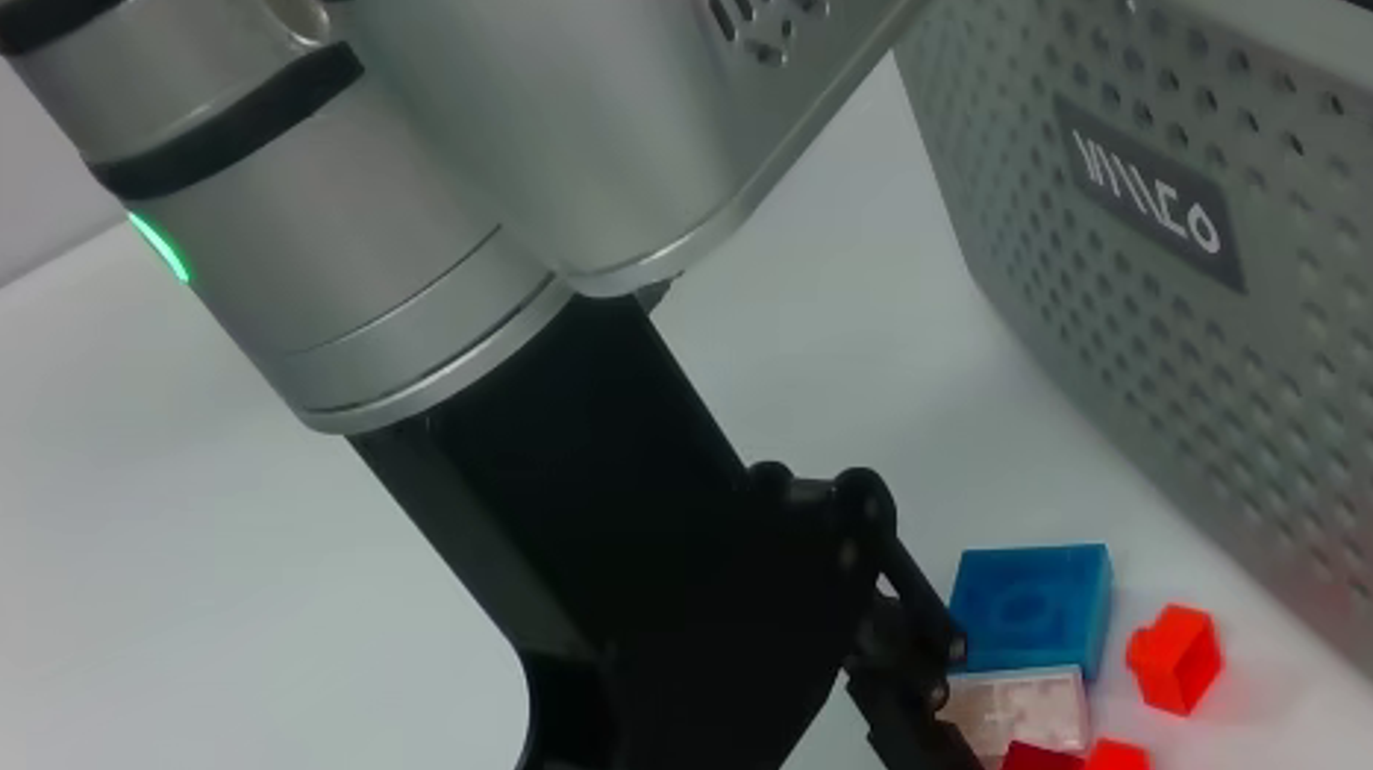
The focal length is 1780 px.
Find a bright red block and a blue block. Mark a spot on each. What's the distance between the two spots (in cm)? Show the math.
Bright red block: pixel (1174, 656), depth ≈ 34.8 cm
Blue block: pixel (1033, 609), depth ≈ 37.7 cm
Difference across the image ≈ 2.2 cm
Depth difference = 37.7 − 34.8 = 2.9 cm
Straight-line distance = √(difference across the image² + depth difference²) = √(2.2² + 2.9²) = 3.6 cm
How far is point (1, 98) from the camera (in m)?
0.668
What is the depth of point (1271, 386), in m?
0.299
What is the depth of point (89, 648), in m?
0.520
